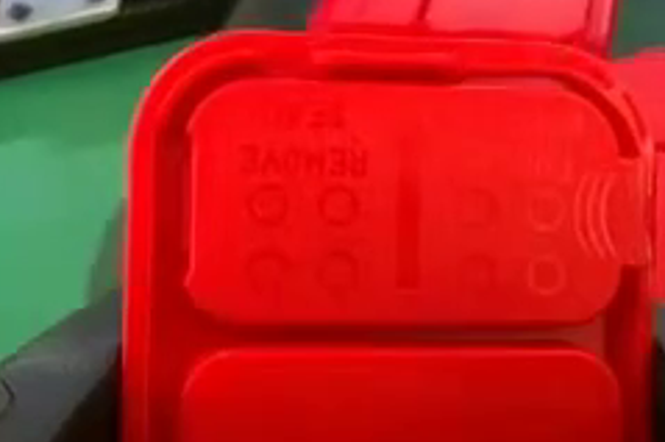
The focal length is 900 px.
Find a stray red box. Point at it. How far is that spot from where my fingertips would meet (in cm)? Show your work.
Where the fingertips would meet: at (375, 309), depth ≈ 11.0 cm
Stray red box: at (385, 293), depth ≈ 7.6 cm
Forward = object depth - fingertip depth = 7.6 - 11.0 = -3.4 cm
Right of the fingertips ≈ -0.2 cm
Down from the fingertips ≈ -0.7 cm
Distance = √(forward² + right² + down²) = √((-3.4)² + (-0.2)² + (-0.7)²) = 3.5 cm
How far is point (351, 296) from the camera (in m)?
0.08
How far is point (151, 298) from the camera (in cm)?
7.8
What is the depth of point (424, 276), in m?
0.08
